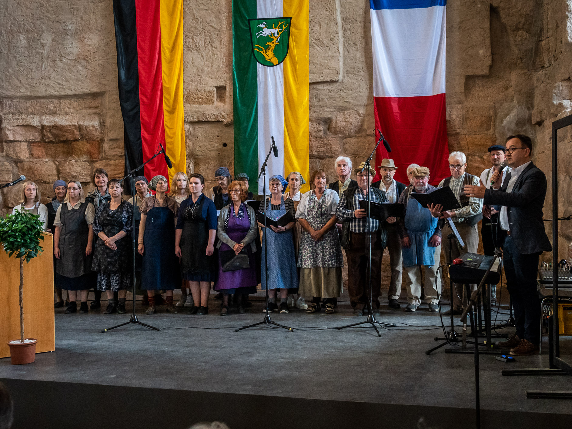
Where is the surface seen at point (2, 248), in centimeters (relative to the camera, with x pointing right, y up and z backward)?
(-209, -25, -383)

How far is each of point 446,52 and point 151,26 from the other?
420 centimetres

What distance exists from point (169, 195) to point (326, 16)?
345 cm

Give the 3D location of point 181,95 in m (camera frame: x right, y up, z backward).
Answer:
(-1.55, 1.75, -7.73)

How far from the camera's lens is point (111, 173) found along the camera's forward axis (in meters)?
8.01

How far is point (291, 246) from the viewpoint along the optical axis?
572cm

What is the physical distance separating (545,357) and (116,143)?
656 centimetres

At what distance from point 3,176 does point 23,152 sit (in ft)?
1.61

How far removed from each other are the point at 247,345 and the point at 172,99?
15.5ft

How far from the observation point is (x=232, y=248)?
18.2 feet

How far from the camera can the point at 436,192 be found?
4.32 m

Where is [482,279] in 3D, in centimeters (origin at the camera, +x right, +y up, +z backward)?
(110, -37, -299)

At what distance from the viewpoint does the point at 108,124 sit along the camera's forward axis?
8.04m

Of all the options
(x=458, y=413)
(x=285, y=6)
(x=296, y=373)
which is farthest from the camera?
(x=285, y=6)

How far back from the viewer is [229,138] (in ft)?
25.4

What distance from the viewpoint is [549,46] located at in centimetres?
633

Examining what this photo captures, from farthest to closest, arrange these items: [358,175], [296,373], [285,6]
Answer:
[285,6] → [358,175] → [296,373]

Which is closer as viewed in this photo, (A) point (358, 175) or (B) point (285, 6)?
(A) point (358, 175)

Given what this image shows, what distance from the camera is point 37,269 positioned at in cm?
405

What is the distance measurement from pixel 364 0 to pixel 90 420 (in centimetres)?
638

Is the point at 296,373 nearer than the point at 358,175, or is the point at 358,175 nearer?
the point at 296,373

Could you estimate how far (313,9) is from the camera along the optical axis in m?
7.41

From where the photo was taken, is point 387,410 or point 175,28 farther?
point 175,28
